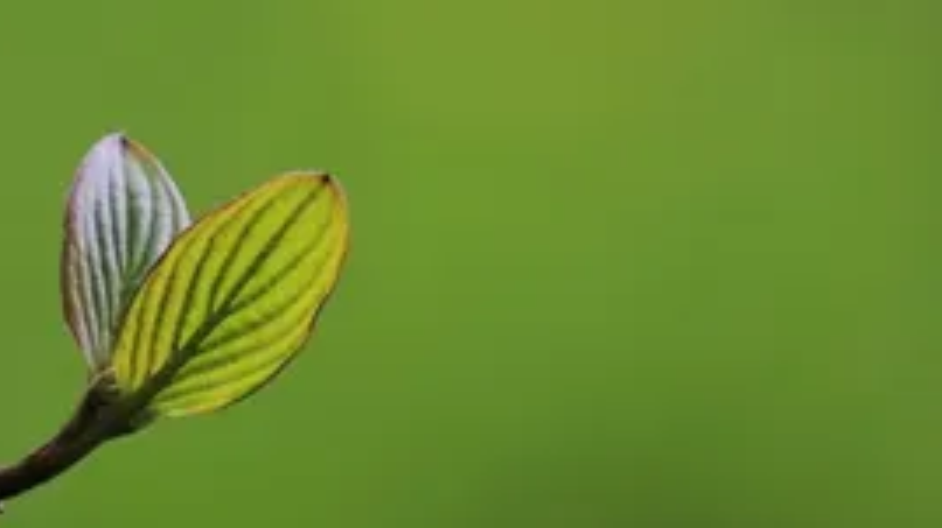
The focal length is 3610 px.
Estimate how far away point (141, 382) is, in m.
0.36
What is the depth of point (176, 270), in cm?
36.2
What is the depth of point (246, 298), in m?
0.36
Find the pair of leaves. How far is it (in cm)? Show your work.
Position in the image: (194, 277)
Opposite edges: (64, 281), (341, 270)
Apparent span = √((341 − 64)² + (281 − 270)²) = 277 px
True span ≈ 2.8 cm
Distance = focal length × true span ÷ apparent span = 3610 × 2.8 ÷ 277 = 36.5 cm
